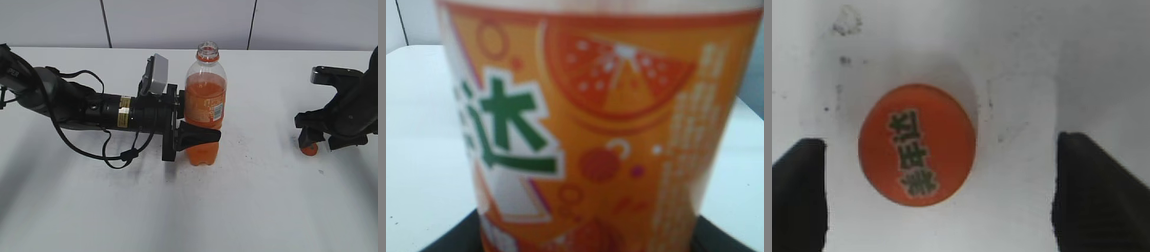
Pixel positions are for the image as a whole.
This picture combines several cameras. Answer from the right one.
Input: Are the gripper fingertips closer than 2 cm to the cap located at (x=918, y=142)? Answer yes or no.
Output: yes
